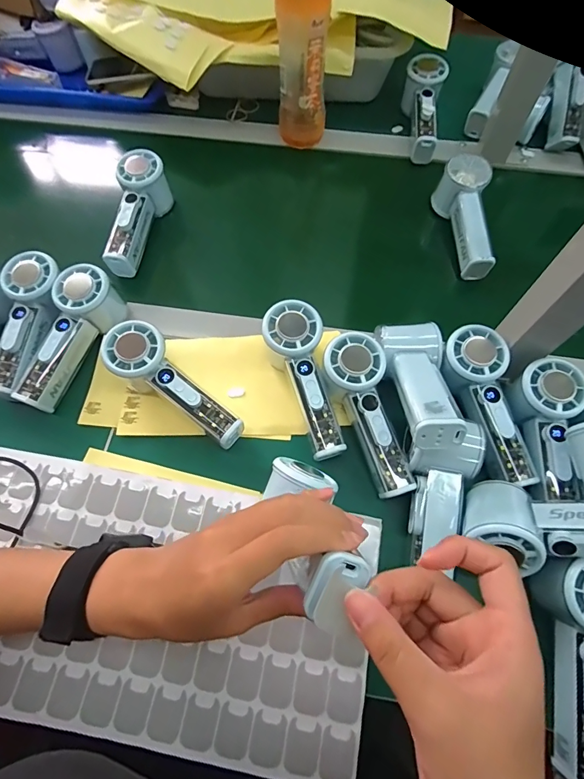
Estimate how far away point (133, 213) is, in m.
0.48
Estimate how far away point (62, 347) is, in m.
0.40
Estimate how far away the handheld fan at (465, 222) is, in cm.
49.9
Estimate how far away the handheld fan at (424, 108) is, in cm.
57.9
